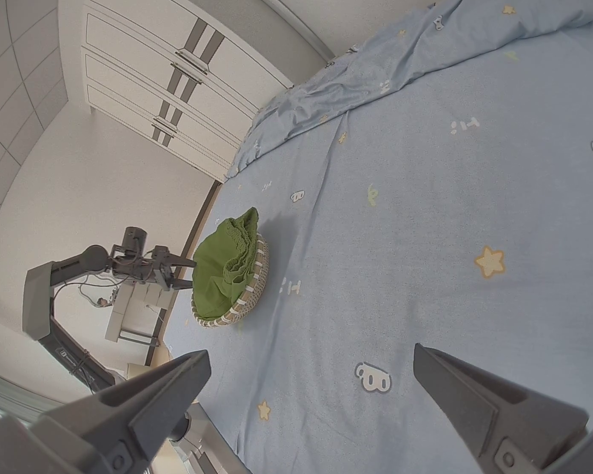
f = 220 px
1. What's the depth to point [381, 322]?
0.269 m or so.
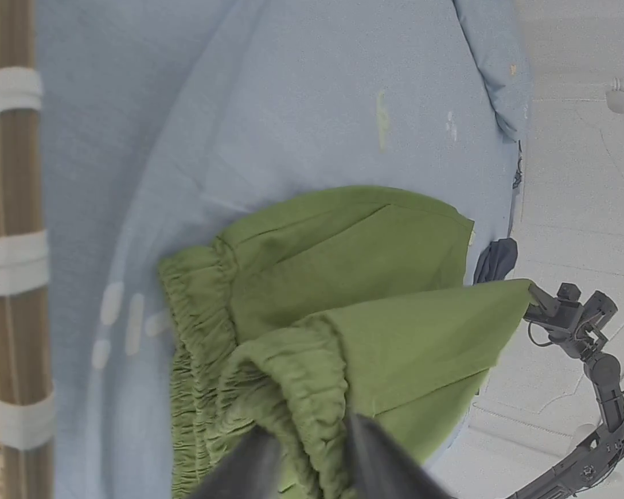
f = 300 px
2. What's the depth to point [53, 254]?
0.084 m or so.
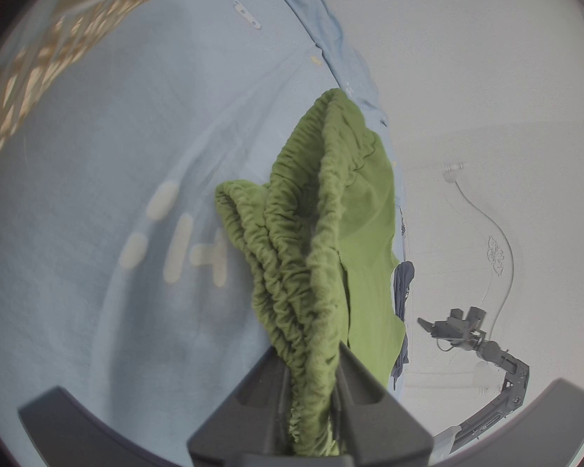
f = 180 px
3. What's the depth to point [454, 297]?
0.691 m or so.
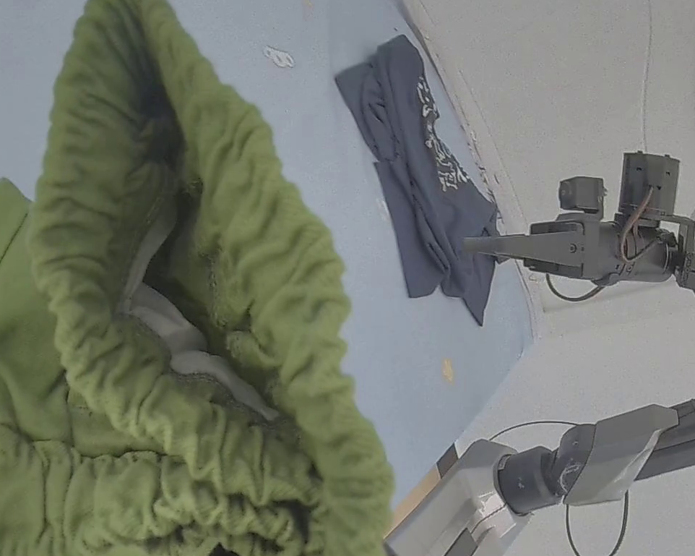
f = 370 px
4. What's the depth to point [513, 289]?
0.774 m or so.
